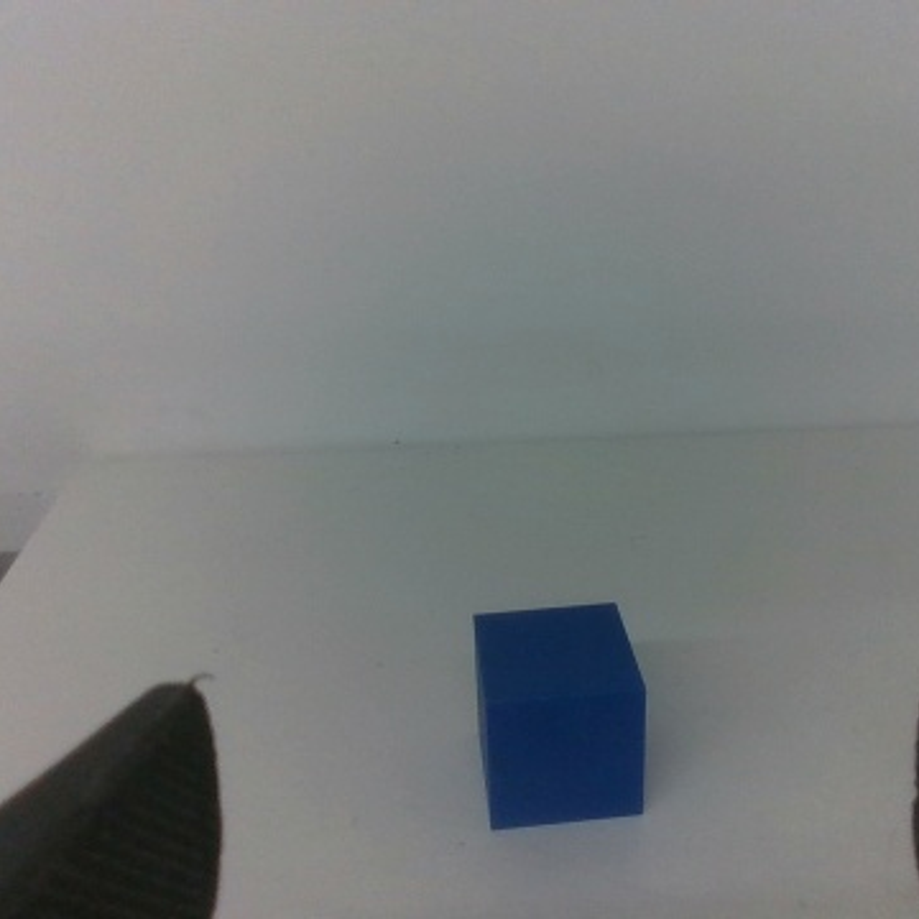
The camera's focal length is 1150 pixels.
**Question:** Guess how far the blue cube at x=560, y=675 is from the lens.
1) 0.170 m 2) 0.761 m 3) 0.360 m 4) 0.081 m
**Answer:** 3

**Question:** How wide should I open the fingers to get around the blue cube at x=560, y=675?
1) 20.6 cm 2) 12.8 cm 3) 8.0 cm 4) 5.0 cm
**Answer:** 4

